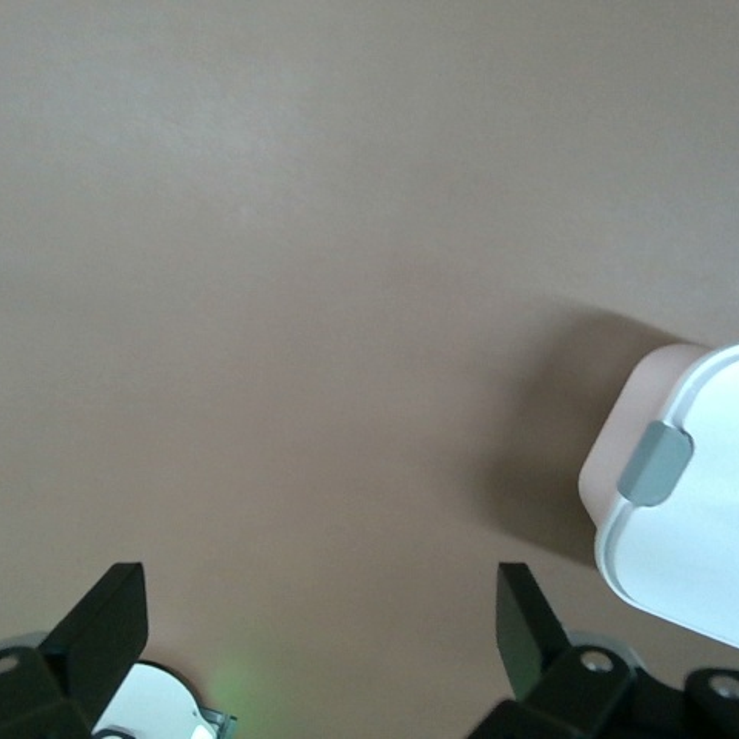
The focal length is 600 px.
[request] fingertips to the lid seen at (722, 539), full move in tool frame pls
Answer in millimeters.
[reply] Go 285 mm right, 87 mm down and 279 mm forward.
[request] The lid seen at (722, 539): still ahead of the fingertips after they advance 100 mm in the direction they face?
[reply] yes
